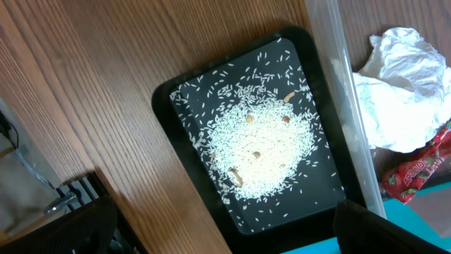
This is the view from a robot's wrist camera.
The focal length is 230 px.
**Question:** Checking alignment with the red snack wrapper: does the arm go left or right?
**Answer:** right

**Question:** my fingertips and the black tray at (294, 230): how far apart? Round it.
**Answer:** around 29 centimetres

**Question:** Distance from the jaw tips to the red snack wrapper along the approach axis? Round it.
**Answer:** around 15 centimetres

